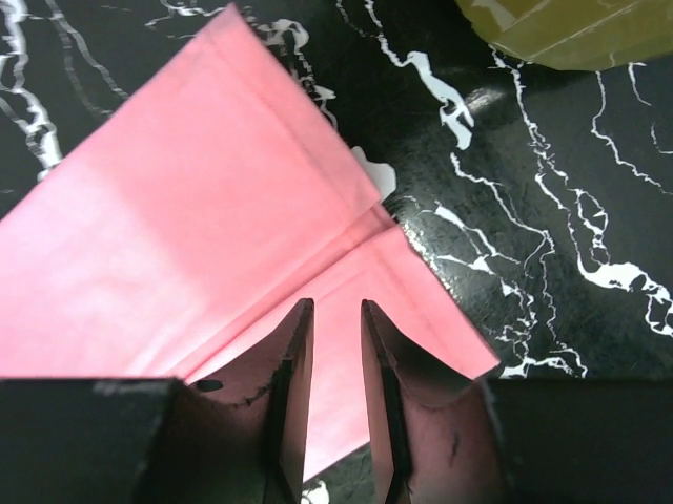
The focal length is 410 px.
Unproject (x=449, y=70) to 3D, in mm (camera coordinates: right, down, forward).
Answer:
(52, -88, 194)

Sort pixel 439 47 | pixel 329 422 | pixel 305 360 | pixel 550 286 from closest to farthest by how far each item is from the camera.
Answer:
pixel 305 360 → pixel 439 47 → pixel 550 286 → pixel 329 422

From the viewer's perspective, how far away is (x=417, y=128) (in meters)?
0.201

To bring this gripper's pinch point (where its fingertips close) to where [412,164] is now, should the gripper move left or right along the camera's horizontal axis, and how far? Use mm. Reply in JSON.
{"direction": "right", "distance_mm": 38}

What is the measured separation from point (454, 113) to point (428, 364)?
0.490 feet

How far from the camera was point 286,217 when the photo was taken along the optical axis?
21.0 centimetres

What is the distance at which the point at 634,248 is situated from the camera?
0.209 meters

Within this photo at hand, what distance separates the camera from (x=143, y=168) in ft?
0.688

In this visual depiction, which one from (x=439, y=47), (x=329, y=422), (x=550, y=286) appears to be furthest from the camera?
(x=329, y=422)

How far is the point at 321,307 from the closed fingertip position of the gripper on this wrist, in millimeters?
73

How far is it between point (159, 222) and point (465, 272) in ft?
0.535

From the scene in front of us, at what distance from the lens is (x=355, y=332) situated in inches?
8.82

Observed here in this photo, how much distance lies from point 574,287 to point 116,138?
0.819ft

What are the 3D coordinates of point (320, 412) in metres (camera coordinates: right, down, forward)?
(-0.012, 0.090, 0.238)

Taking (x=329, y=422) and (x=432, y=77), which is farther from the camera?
(x=329, y=422)

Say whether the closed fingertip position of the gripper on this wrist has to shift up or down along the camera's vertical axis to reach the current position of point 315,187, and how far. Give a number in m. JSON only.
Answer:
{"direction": "up", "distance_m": 0.054}

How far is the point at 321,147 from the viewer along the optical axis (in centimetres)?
20.2

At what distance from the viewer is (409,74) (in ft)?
0.642

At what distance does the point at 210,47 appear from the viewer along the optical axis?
0.637ft

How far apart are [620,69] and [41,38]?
0.280 metres

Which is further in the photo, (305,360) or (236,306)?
(236,306)

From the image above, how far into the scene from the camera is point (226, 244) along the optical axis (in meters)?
0.216

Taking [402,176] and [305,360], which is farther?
[402,176]

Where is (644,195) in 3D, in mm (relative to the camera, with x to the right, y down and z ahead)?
(151, -30, 203)

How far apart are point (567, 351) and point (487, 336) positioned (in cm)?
4.5

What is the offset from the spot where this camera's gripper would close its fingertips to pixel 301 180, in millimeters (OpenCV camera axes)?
(-18, -58, 56)

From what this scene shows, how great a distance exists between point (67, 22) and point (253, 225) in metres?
0.133
